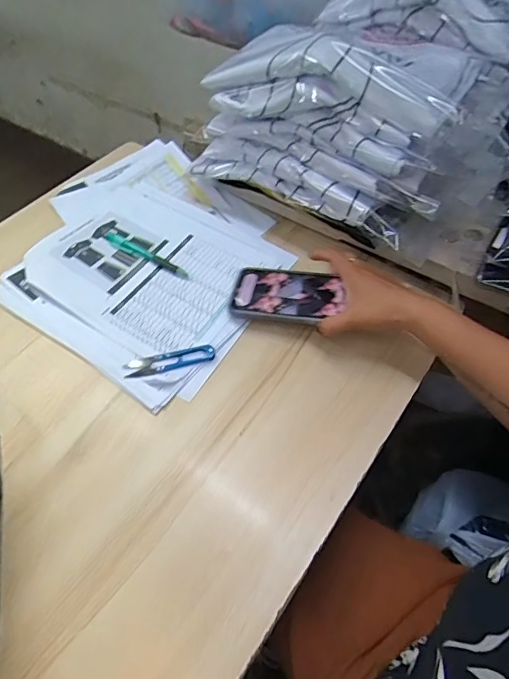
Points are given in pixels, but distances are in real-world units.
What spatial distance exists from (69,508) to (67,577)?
2.30 inches

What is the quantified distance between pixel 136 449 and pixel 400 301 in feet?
1.033

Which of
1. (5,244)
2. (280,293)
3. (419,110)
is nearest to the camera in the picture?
(419,110)

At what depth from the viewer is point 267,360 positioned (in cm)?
57.0

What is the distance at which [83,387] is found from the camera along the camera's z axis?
53.3 cm

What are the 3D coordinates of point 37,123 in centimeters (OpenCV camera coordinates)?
(-102.5, -101.9, 225.3)

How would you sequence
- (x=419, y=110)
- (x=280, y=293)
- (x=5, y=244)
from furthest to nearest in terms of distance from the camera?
(x=5, y=244) > (x=280, y=293) > (x=419, y=110)

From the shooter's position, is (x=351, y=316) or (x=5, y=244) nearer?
(x=351, y=316)

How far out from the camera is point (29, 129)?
2.342 meters

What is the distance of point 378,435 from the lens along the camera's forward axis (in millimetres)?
508

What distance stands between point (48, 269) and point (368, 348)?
1.345ft

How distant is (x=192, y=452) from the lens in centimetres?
49.3

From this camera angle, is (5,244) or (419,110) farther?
(5,244)

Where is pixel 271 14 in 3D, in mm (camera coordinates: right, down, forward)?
(26, -498, 731)

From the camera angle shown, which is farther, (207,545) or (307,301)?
(307,301)

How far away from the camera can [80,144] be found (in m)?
2.155

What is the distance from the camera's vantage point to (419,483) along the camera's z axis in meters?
1.098

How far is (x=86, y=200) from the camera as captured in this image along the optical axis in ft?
2.327

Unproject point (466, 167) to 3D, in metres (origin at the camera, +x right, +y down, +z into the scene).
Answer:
(0.240, -0.195, 0.540)

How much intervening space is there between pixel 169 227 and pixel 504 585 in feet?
1.848

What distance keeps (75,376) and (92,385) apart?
2.5cm

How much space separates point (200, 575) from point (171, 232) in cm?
44.0

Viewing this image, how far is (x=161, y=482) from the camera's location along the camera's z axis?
1.551ft
